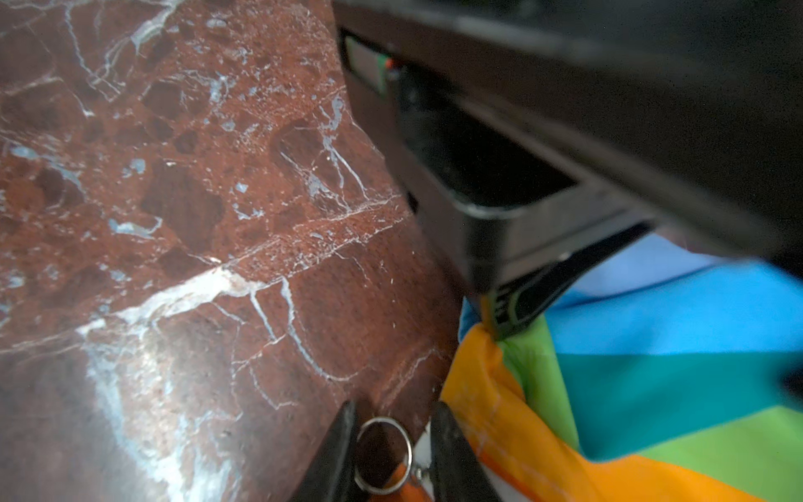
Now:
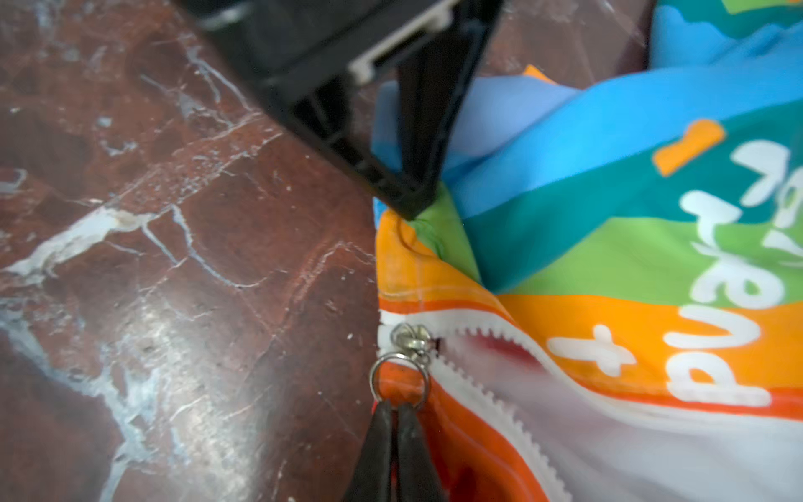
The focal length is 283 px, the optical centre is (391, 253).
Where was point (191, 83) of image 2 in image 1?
[321, 167]
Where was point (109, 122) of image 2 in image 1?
[245, 188]
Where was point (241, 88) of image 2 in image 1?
[363, 178]
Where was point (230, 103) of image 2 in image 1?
[352, 190]
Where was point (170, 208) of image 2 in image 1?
[280, 280]
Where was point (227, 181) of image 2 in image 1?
[336, 263]
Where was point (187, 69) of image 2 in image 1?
[320, 154]
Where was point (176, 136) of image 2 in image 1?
[299, 211]
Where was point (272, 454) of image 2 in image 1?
out of view
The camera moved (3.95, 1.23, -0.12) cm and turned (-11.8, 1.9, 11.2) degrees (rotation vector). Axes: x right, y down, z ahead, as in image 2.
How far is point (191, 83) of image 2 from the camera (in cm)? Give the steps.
In image 1: (321, 167)
Lens distortion: small, but non-square pixels can throw off triangulation
Depth by eye ≈ 11.9 cm
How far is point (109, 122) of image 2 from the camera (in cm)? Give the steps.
In image 1: (245, 188)
Lens distortion: small
Corrected for the turn = (245, 188) rotated by (11.8, -1.9, -11.2) degrees = (207, 155)
Shift in x = 207 - 109 = 98 px
Pixels from centre = 207 - 391 = -184 px
Depth = (focal length * move right - pixels from centre * move ahead) / shift = (283 * 3.95 - (-184) * (-0.12)) / 98 = (1117.85 - 22.08) / 98 = 1095.77 / 98 = 11.2 cm
